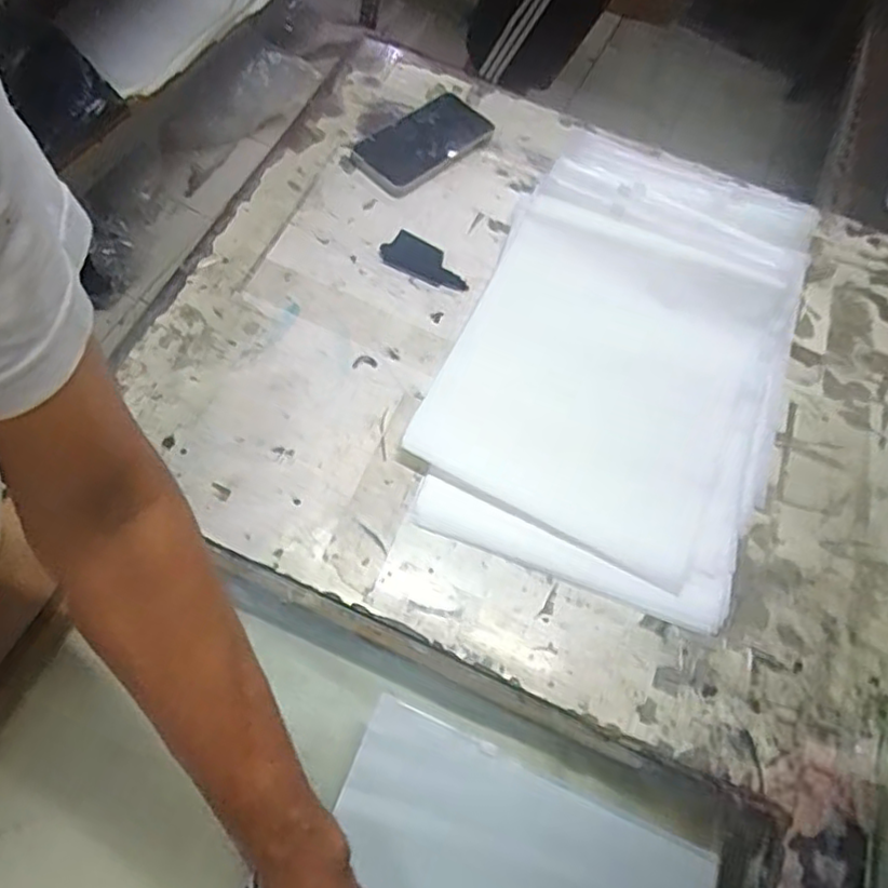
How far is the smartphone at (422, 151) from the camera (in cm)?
78.8
